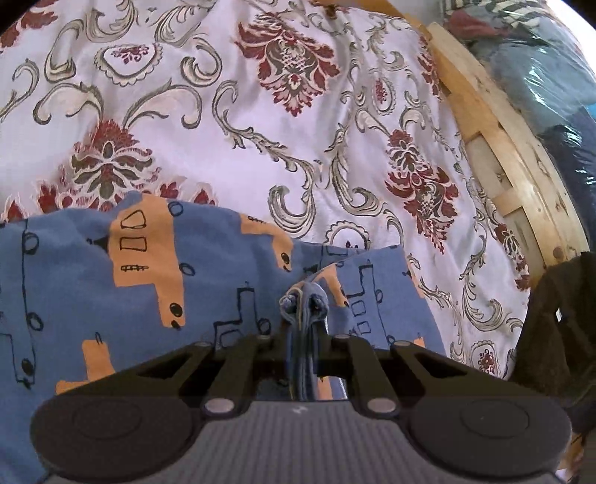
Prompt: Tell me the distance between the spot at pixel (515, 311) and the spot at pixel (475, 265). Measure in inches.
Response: Just about 4.0 in.

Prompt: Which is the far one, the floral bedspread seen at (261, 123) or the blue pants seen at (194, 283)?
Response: Farther: the floral bedspread

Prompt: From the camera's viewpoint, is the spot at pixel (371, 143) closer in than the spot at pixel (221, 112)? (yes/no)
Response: no

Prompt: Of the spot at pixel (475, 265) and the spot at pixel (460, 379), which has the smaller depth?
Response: That's the spot at pixel (460, 379).

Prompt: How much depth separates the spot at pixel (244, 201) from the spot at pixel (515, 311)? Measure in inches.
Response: The spot at pixel (515, 311) is farther by 5.0 in.

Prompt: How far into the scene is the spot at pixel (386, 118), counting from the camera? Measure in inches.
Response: It's about 15.1 in away.

